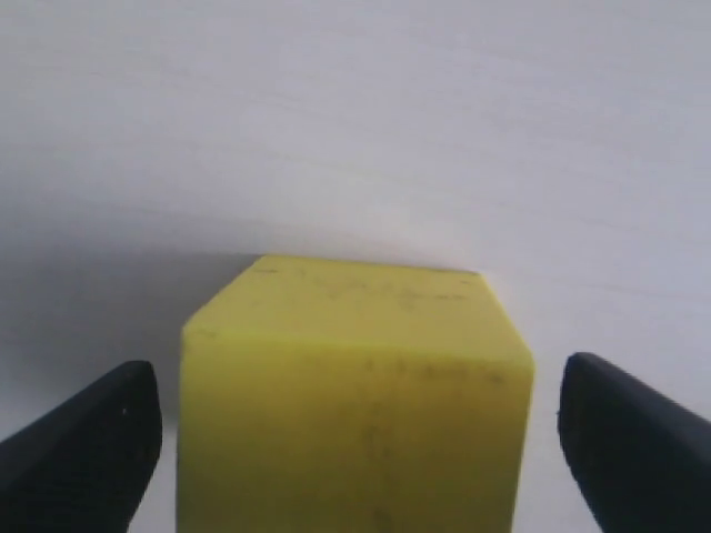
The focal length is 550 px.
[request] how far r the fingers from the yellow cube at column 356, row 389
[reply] 2.5 cm
